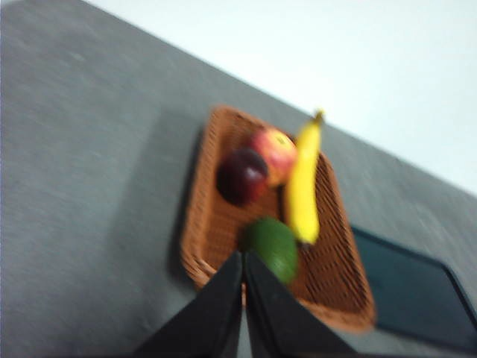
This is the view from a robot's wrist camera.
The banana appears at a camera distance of 15.6 inches.
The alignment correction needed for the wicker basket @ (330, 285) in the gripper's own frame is 3.6 inches right and 6.3 inches down.
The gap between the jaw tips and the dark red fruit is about 10.2 inches.
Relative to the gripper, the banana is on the right.
